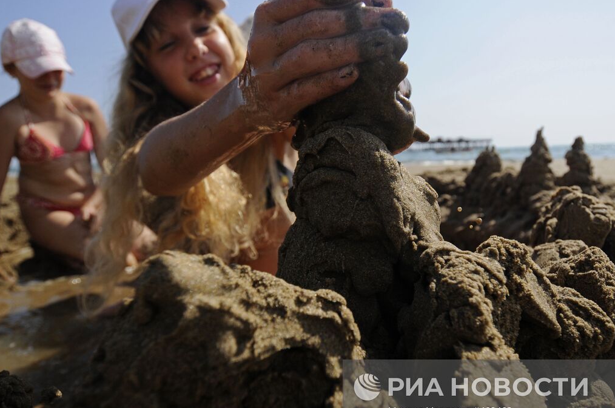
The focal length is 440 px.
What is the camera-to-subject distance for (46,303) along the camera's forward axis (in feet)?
14.2

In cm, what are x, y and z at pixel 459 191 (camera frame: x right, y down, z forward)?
(176, -14, 501)

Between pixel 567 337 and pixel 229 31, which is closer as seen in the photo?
pixel 567 337

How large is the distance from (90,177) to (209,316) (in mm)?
5508

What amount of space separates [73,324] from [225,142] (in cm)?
255

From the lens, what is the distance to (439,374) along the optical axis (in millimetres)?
1039

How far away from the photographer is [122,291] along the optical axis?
14.4 ft

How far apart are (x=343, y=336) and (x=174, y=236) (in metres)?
2.94

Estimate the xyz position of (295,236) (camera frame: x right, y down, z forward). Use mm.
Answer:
(-39, 114, 1575)

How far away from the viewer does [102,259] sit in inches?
146

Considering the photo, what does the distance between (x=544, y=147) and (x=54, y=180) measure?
213 inches

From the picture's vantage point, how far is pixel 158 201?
3.82m

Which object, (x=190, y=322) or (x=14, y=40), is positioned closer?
(x=190, y=322)

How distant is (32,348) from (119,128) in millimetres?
1712

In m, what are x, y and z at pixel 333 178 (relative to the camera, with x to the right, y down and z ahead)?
(0.09, -0.09, 1.51)

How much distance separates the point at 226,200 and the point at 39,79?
3223 mm

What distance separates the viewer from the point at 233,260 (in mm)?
3937

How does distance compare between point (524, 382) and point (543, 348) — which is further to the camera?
point (543, 348)

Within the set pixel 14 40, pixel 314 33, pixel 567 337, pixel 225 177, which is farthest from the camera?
pixel 14 40

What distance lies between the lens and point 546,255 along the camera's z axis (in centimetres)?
178

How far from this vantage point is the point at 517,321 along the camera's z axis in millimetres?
1190

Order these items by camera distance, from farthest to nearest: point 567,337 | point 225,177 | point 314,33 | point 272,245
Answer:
point 272,245 > point 225,177 > point 314,33 > point 567,337

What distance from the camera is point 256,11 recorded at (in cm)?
169
